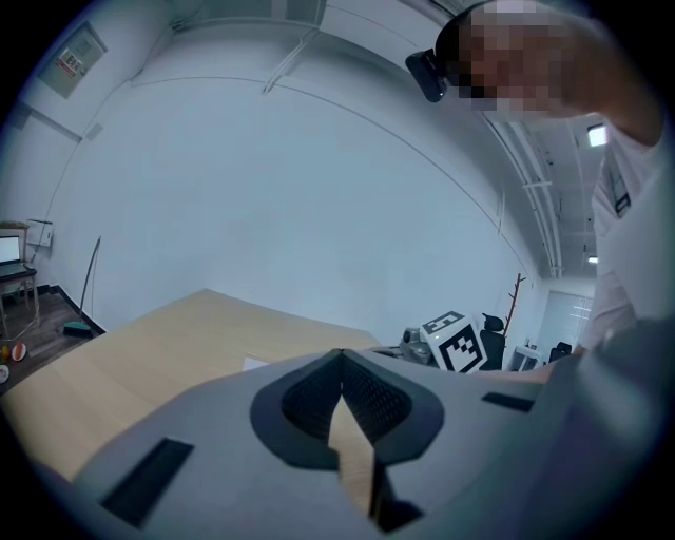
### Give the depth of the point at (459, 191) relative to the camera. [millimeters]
1100

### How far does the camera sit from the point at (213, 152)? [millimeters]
627

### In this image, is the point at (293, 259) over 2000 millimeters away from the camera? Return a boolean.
false

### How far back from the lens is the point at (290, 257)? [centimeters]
81.1

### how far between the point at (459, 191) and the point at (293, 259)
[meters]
1.455

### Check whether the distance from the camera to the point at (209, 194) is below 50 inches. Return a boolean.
true

